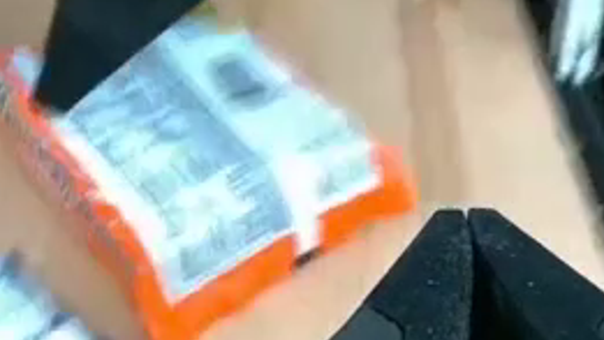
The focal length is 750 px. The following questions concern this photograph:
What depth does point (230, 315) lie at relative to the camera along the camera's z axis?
0.270 meters

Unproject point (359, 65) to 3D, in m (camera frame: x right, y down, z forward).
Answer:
(0.031, -0.055, 0.389)

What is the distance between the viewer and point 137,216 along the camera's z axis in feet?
0.825

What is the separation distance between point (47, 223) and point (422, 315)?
0.226 metres

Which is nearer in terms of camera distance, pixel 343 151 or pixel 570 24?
pixel 343 151

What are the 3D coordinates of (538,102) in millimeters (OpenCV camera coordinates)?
(134, -38, 413)

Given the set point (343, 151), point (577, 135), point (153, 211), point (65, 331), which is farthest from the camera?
point (577, 135)

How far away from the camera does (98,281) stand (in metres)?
0.266

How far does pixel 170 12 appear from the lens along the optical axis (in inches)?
10.07

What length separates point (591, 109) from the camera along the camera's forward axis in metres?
0.416

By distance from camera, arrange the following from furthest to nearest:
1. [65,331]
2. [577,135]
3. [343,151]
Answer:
[577,135] > [343,151] > [65,331]

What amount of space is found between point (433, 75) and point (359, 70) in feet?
0.148

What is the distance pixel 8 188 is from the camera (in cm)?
28.1

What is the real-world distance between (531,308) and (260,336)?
20.2 cm

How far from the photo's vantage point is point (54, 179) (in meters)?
0.274

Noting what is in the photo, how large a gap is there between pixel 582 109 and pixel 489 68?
0.058 metres

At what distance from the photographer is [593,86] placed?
433mm

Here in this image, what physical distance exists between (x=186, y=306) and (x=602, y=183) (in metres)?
0.231

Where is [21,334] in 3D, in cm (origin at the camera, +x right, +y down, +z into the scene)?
(-7.2, 4.2, 21.0)

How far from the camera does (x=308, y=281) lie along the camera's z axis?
28.8cm

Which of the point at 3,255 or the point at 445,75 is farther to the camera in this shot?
the point at 445,75

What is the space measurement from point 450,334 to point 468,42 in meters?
0.388
